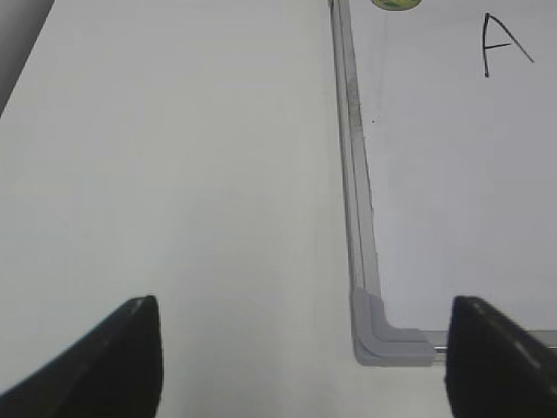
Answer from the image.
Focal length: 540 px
> I want the one farther from the camera, the point at (174, 146) or the point at (507, 251).
Of the point at (174, 146) and the point at (507, 251), the one with the larger depth is the point at (174, 146).
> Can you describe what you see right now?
I see part of a whiteboard with a grey frame and rounded corner against a plain pale surface, with dark marks and part of a greenish-yellow object near the top, and two dark gripper fingertips at the bottom.
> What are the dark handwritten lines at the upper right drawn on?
The whiteboard
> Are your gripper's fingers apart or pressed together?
They are apart, with a wide gap between them.
